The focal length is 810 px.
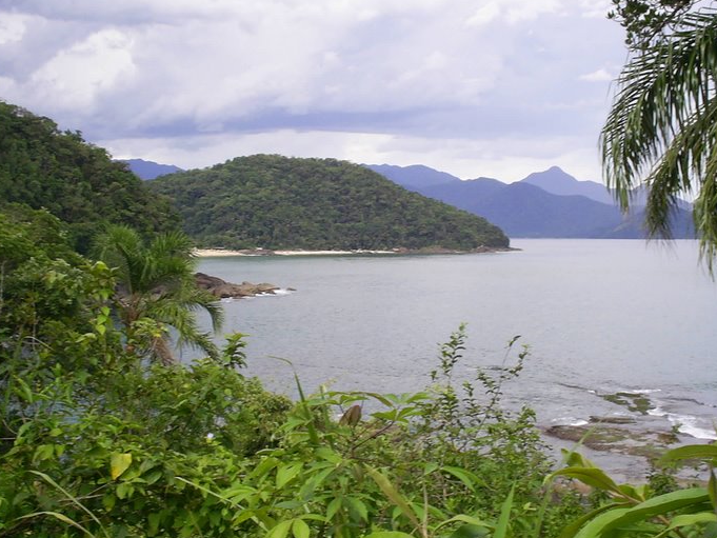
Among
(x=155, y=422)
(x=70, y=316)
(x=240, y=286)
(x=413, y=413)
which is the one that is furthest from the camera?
(x=240, y=286)

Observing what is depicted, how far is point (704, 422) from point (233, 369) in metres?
16.2

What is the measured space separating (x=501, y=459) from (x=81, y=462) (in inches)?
163

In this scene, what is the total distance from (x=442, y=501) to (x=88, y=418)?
949 millimetres

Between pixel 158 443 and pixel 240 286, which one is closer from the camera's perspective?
pixel 158 443

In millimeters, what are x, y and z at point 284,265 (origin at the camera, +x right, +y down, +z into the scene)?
(-7088, -326, 78230)

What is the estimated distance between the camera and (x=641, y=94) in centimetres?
598

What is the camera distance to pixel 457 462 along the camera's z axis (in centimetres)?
365

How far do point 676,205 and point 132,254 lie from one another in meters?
10.7

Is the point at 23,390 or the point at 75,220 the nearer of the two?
the point at 23,390

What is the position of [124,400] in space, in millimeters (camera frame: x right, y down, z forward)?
(-822, 462, 2880)

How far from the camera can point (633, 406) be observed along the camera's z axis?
751 inches

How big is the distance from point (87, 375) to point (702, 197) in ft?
13.5

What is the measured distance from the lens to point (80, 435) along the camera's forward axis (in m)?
2.06

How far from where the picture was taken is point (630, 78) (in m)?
6.09

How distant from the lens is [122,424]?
2088 mm

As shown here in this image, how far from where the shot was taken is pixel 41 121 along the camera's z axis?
98.3ft

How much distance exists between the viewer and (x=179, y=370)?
10.1 feet

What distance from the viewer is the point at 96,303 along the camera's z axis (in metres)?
5.09

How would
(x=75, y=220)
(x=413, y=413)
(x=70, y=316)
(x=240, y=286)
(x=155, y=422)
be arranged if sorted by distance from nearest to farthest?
(x=413, y=413)
(x=155, y=422)
(x=70, y=316)
(x=75, y=220)
(x=240, y=286)

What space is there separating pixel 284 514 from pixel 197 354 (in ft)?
52.2

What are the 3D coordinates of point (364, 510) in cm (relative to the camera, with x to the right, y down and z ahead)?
(1, 35, 119)

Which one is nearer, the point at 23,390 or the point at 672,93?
the point at 23,390
